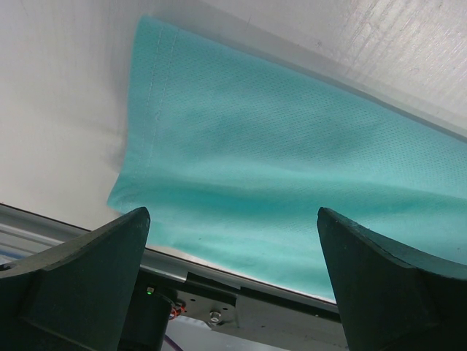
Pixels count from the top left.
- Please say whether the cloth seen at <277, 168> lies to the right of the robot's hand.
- yes
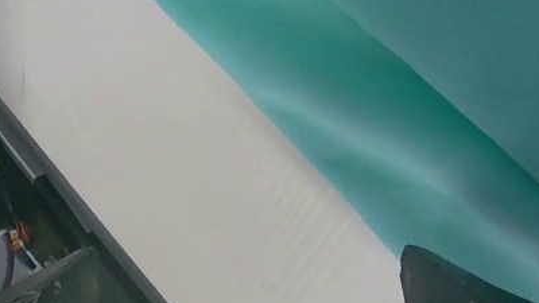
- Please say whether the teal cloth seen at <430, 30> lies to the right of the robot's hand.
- yes
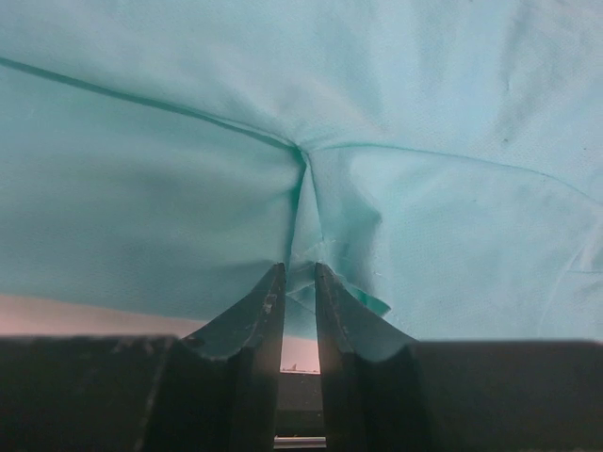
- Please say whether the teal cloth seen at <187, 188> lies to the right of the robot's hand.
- no
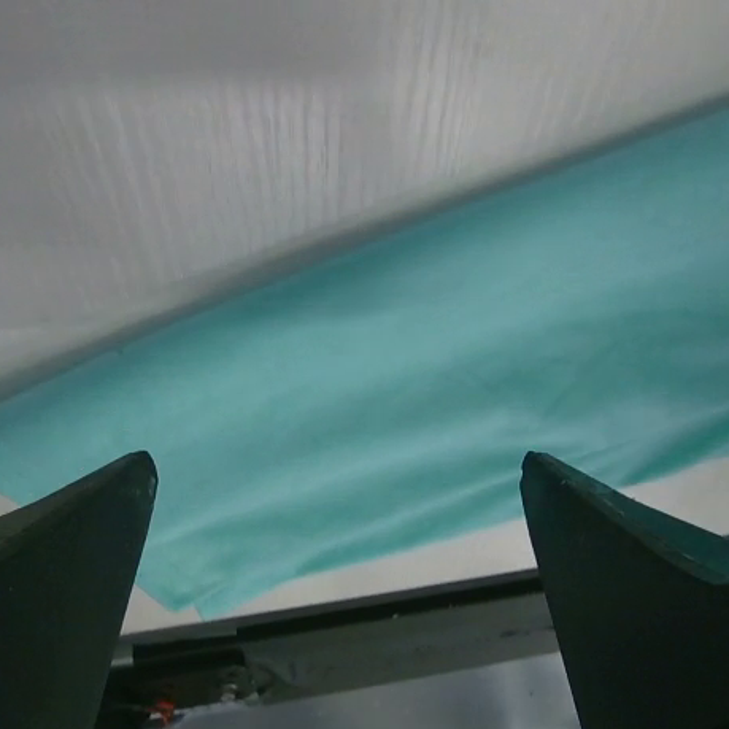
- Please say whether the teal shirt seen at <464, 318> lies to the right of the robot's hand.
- yes
